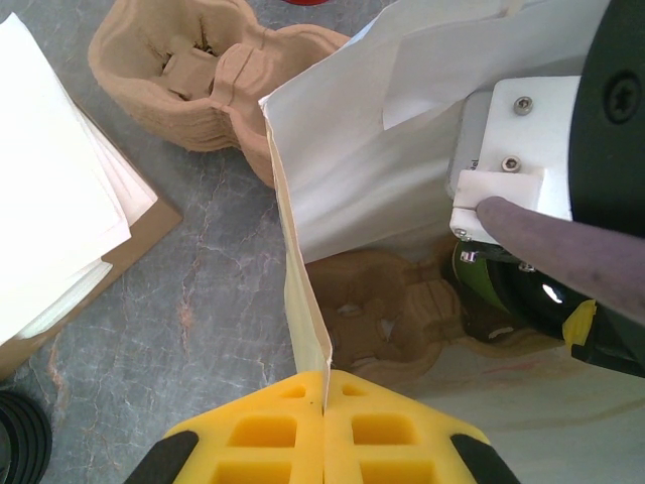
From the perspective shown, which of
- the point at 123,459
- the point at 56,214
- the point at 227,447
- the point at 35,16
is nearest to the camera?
the point at 227,447

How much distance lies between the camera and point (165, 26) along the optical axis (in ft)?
0.99

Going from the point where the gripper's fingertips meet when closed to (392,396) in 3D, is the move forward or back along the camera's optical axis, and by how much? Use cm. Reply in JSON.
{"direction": "back", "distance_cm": 1.7}

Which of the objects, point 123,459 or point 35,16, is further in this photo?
point 35,16

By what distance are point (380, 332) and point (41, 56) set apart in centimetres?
34.4

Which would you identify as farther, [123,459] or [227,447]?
[123,459]

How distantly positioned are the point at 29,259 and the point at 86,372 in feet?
0.34

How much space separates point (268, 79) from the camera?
27.2 centimetres

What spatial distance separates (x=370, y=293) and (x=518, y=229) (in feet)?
0.79

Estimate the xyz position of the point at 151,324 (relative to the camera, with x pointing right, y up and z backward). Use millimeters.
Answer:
(-139, -68, -331)

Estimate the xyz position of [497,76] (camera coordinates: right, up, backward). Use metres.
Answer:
(0.059, 0.055, -0.130)

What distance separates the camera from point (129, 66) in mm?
285

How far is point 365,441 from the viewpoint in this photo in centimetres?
7.1

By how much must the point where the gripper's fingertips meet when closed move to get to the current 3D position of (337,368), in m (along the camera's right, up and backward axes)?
(0.014, -0.063, -0.214)

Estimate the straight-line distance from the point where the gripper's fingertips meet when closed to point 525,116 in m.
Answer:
0.10

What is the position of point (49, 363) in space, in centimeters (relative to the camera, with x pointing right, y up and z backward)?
(-21.9, -9.9, -32.2)

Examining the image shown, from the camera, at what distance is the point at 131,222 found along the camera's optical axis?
0.951 ft

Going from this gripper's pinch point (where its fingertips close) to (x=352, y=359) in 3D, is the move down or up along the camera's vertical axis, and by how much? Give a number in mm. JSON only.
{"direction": "down", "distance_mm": 57}

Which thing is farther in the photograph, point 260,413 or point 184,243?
point 184,243

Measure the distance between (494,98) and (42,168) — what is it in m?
0.31

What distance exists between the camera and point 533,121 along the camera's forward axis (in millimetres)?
120

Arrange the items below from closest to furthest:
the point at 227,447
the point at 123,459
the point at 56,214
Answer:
the point at 227,447, the point at 56,214, the point at 123,459

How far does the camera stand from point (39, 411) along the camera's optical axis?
11.94 inches

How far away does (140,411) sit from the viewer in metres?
0.32

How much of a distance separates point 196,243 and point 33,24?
0.28m

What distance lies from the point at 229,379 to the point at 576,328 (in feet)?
0.83

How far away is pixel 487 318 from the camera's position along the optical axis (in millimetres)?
307
